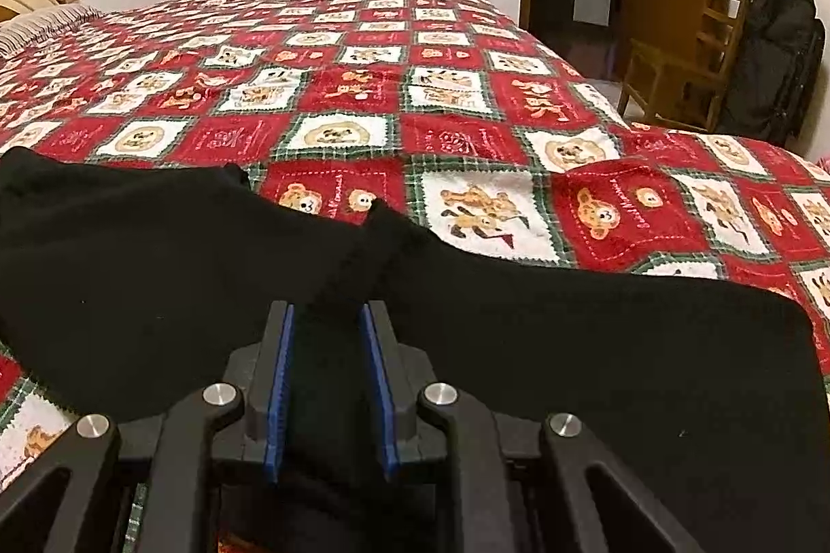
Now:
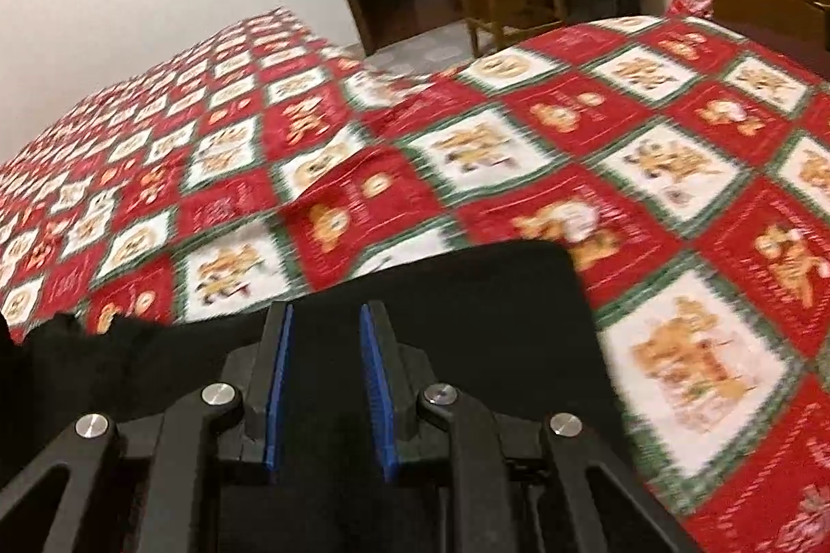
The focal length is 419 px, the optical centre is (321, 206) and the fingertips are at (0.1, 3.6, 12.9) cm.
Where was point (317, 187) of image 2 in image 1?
[588, 171]
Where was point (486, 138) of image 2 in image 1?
[728, 205]
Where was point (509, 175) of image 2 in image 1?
[746, 247]
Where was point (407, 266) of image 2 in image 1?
[709, 284]
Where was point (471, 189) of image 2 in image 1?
[725, 243]
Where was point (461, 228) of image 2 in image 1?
[726, 273]
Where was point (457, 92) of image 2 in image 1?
[698, 151]
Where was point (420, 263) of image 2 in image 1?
[718, 287]
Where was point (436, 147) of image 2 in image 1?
[695, 191]
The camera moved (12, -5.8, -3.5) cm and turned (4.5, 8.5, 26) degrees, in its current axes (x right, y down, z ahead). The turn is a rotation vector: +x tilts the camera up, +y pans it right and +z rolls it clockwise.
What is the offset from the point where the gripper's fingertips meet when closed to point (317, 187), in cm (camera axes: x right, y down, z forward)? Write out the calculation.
In image 1: (588, 171)
Lens distortion: too large to triangulate
Estimated depth ≈ 29.7 cm
Right of the camera = (x - centre x) × depth / focal length = (317 - 321) × 29.7 / 419 = -0.3 cm
Down from the camera = (y - centre y) × depth / focal length = (187 - 206) × 29.7 / 419 = -1.3 cm
From the fingertips = (right, down, depth) - fingertips = (-0.3, -1.3, 29.7) - (0.1, 3.6, 12.9) = (-0.4, -4.9, 16.8) cm
Between the fingers? no
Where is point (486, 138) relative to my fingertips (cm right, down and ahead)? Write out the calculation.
In image 1: (728, 205)
Lens distortion: too large to triangulate
Estimated depth ≈ 26.7 cm
Right of the camera ≈ 11.2 cm
Down from the camera ≈ -4.6 cm
From the fingertips = (right, down, depth) - fingertips = (11.2, -4.6, 26.7) - (0.1, 3.6, 12.9) = (11.1, -8.2, 13.8) cm
Between the fingers? no
